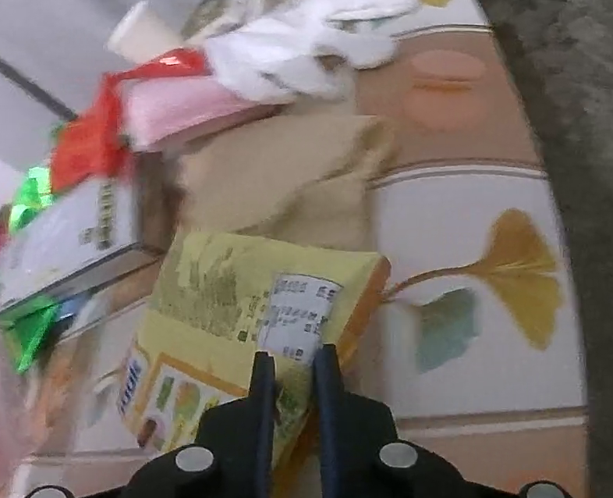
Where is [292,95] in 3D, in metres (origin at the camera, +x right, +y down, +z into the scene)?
(-0.007, -0.081, 0.245)

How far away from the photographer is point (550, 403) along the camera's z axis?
133 millimetres

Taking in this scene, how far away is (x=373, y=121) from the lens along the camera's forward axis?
0.210 meters

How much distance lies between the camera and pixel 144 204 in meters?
0.278

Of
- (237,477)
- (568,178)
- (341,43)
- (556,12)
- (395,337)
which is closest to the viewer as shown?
(237,477)

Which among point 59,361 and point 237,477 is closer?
point 237,477

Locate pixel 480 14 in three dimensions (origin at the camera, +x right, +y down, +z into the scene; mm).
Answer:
(99, -131, 234)

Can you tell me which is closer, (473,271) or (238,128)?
(473,271)

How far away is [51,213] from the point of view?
326 mm

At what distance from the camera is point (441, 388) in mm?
136

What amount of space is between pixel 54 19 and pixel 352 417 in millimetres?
1416

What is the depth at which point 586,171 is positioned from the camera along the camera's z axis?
63.2 cm

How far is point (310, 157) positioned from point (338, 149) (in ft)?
0.048

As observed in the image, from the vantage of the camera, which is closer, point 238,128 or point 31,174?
point 238,128

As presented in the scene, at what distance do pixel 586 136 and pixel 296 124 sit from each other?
2.055 feet

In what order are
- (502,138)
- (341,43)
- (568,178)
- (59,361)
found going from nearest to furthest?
(502,138)
(341,43)
(59,361)
(568,178)

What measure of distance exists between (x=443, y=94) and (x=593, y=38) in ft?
2.574

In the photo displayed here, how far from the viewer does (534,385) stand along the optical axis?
135mm

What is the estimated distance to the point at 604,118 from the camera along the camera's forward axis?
64.5 centimetres

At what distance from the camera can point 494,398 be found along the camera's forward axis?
133 mm

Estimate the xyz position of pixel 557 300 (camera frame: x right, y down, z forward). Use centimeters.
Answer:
(8.7, 1.8, 14.9)

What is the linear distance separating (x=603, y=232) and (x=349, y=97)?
519 mm

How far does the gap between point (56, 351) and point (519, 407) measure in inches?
12.93
